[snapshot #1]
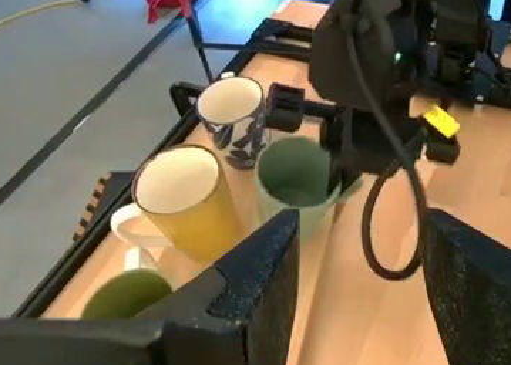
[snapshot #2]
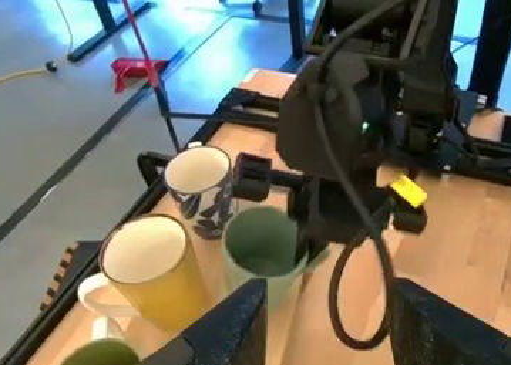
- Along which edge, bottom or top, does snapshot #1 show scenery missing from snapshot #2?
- bottom
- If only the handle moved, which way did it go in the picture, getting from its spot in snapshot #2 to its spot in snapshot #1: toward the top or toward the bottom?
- toward the top
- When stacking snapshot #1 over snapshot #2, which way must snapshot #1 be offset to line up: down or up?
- down
